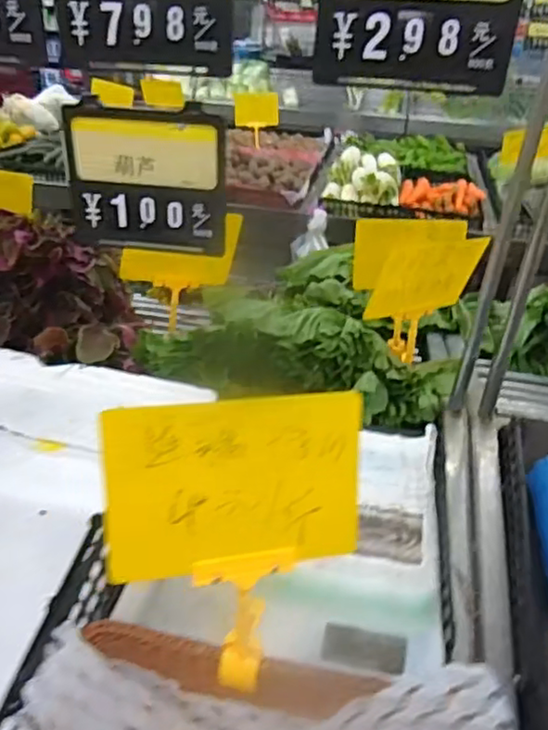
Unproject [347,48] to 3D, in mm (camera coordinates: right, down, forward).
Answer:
(86, -373, 785)

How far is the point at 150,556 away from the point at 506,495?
54.5 centimetres

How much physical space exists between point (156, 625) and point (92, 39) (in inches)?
28.28

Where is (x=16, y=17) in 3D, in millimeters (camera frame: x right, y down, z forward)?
(-326, -436, 824)

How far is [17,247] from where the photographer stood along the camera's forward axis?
106.1cm

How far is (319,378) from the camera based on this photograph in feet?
3.289

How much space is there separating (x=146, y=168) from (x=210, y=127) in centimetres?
10.7

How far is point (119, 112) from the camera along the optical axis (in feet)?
2.842

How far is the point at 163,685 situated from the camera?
2.065ft

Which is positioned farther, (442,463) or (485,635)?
(442,463)

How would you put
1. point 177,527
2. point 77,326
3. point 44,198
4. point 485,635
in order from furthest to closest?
point 44,198 → point 77,326 → point 485,635 → point 177,527

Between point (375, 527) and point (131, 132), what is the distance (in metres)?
0.611

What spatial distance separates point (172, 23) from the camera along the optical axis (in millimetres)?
799

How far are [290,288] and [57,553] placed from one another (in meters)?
0.944

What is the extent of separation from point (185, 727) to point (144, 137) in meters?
0.709

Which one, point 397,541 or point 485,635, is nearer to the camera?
point 485,635

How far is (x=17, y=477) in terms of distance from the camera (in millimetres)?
801

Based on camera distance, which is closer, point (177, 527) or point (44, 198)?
point (177, 527)

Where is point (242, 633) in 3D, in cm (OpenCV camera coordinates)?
(-3.0, 25.1, 59.1)

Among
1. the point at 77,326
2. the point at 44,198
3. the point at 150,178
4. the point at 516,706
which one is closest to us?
the point at 516,706

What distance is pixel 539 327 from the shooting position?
1439 mm

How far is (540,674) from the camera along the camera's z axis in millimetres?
647

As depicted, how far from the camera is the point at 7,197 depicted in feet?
4.996
